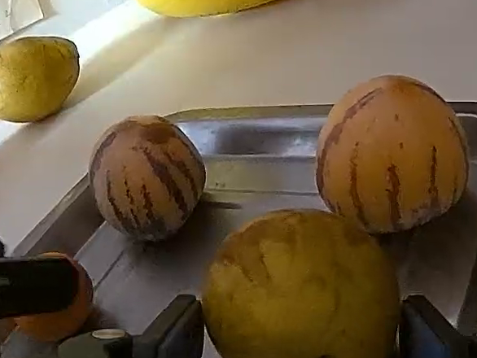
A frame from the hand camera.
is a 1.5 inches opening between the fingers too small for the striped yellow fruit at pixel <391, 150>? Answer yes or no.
Yes
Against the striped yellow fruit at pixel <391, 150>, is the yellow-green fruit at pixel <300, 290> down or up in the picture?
Down
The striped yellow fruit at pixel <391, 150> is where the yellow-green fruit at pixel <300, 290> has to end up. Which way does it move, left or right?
Right
